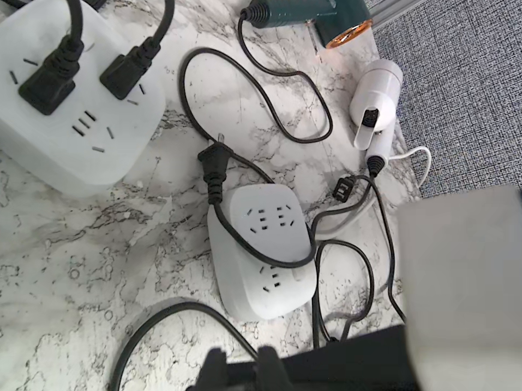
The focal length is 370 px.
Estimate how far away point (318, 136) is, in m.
0.457
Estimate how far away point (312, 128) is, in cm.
45.3
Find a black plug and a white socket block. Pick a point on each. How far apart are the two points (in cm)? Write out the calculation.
Black plug: pixel (127, 69), depth: about 21.3 cm
White socket block: pixel (79, 146), depth: about 19.6 cm
Difference in the image plane: about 4.7 cm
Depth difference = 21.3 - 19.6 = 1.7 cm
Straight-line distance = sqrt(difference in the image plane^2 + depth difference^2) = sqrt(4.7^2 + 1.7^2) = 5.0 cm
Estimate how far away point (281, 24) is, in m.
0.438
